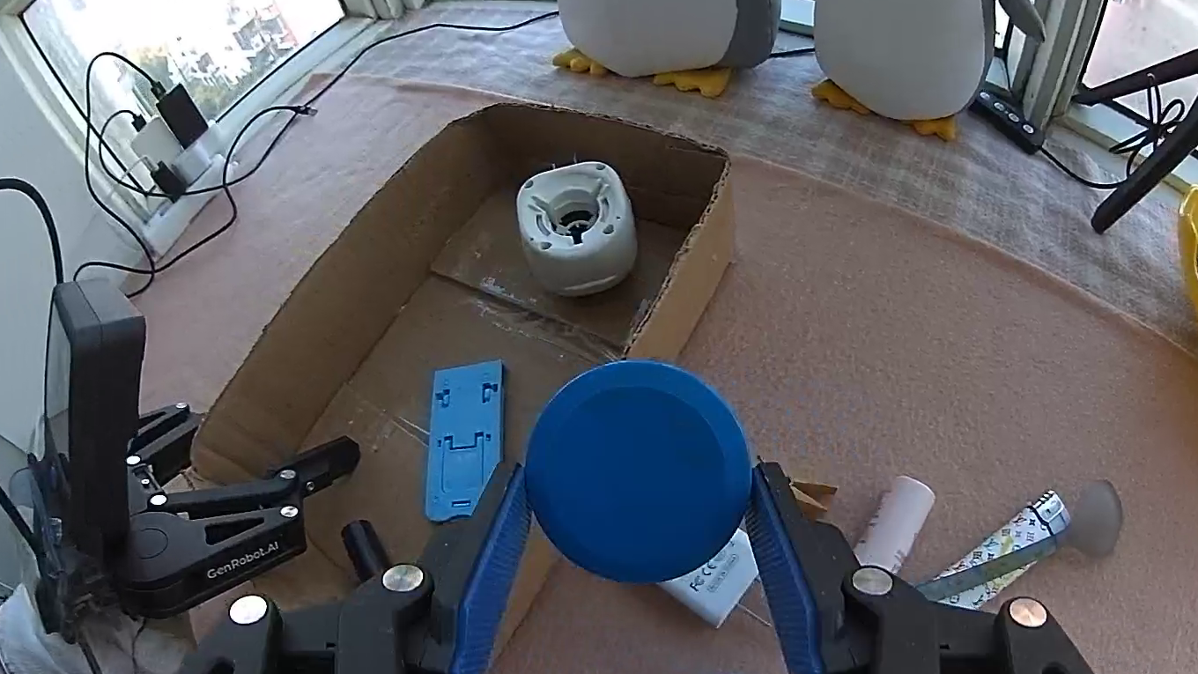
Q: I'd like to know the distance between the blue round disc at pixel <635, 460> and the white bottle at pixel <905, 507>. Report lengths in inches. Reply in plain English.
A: The estimated distance from the white bottle at pixel <905, 507> to the blue round disc at pixel <635, 460> is 5 in.
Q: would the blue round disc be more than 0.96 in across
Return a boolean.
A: True
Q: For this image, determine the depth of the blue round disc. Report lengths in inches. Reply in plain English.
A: The blue round disc appears at a camera distance of 4 in.
